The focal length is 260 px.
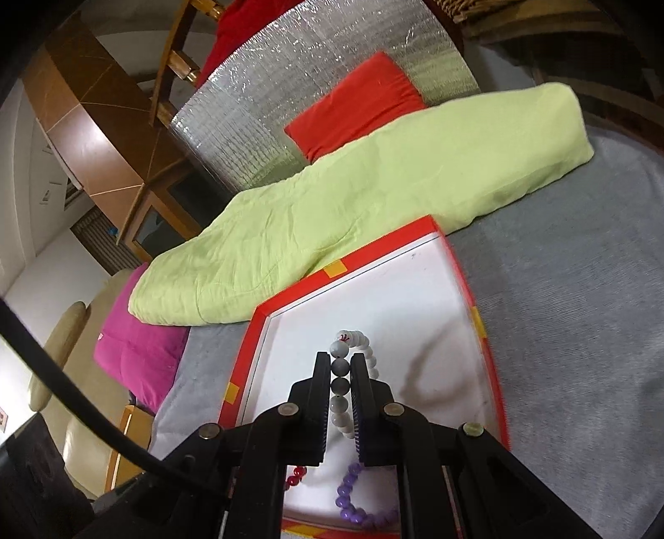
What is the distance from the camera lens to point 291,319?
1.077 ft

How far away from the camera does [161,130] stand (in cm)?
83.7

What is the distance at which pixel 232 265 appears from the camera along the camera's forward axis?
393 mm

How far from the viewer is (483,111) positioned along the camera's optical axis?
0.22 m

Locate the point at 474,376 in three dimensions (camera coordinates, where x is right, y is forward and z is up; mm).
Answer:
(94, 141, -69)

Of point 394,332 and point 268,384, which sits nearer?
point 394,332

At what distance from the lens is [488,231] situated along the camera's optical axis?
0.23m

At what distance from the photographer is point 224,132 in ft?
2.61

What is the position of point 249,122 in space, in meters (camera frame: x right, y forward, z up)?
(-0.291, 0.771, 0.524)

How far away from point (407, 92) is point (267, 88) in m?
0.45

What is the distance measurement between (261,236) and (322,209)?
12.1 cm

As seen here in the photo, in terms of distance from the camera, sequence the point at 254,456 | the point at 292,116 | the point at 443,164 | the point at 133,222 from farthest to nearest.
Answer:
the point at 133,222 → the point at 292,116 → the point at 443,164 → the point at 254,456

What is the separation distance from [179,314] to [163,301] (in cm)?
4.8

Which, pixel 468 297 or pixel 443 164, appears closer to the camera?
pixel 468 297

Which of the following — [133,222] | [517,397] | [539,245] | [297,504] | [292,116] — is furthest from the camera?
[133,222]

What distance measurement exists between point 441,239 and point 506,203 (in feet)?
0.30

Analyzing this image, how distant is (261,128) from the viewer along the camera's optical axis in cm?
78.7

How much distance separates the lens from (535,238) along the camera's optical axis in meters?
0.18

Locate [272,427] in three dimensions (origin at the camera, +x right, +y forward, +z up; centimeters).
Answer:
(-1.9, 6.6, -4.8)

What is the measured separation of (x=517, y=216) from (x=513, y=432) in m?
0.21

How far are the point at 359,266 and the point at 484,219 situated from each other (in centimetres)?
15.2

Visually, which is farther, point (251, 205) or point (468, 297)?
point (251, 205)

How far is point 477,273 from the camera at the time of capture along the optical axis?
20.2 cm
